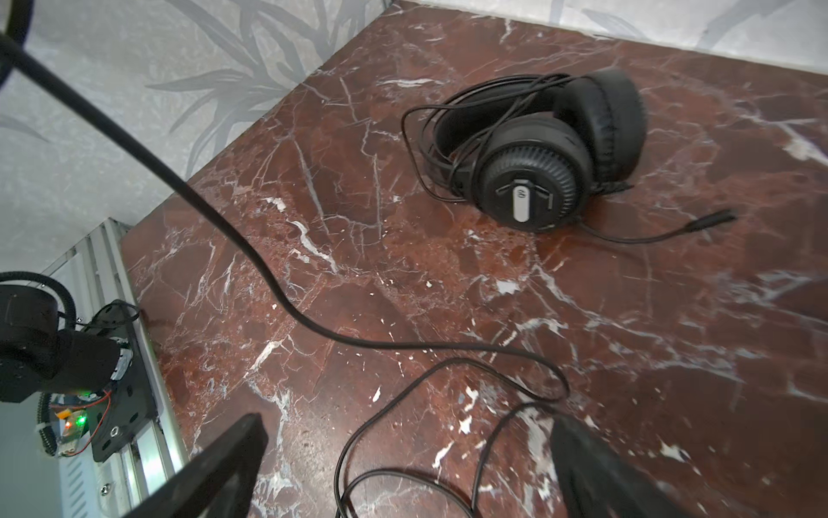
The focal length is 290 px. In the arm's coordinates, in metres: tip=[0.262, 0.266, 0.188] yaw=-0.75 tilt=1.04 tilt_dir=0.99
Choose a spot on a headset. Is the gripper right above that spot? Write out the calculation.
Headset: at (527, 144)
Going straight down, the gripper lands at: (459, 441)
Gap right in the image ≈ 0.085 m
Gap up in the image ≈ 0.190 m
Image right, in the arm's axes = (cos(yaw), sin(yaw)) = (cos(-0.75), sin(-0.75)) = (0.732, -0.682)
Image up, in the arm's axes = (-sin(yaw), cos(yaw)) = (0.682, 0.732)
Move = gap right × image right + gap up × image up = 0.085 × (0.732, -0.682) + 0.190 × (0.682, 0.732) = (0.192, 0.081) m
Target = tip + move = (0.262, 0.266) + (0.192, 0.081) = (0.454, 0.347) m
Length of the move = √(0.192² + 0.081²) = 0.208 m
Lined up (within 0.02 m)? 0.208 ≥ 0.02, so no
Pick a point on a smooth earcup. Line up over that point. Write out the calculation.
Smooth earcup: at (599, 105)
Going straight down, the gripper lands at: (459, 441)
Gap right in the image ≈ 0.146 m
Gap up in the image ≈ 0.217 m
Image right, in the arm's axes = (cos(yaw), sin(yaw)) = (cos(-0.75), sin(-0.75)) = (0.732, -0.682)
Image up, in the arm's axes = (-sin(yaw), cos(yaw)) = (0.682, 0.732)
Move = gap right × image right + gap up × image up = 0.146 × (0.732, -0.682) + 0.217 × (0.682, 0.732) = (0.255, 0.059) m
Target = tip + move = (0.262, 0.266) + (0.255, 0.059) = (0.517, 0.325) m
Length of the move = √(0.255² + 0.059²) = 0.262 m
Lined up before moving (within 0.02 m)? 0.262 ≥ 0.02, so no
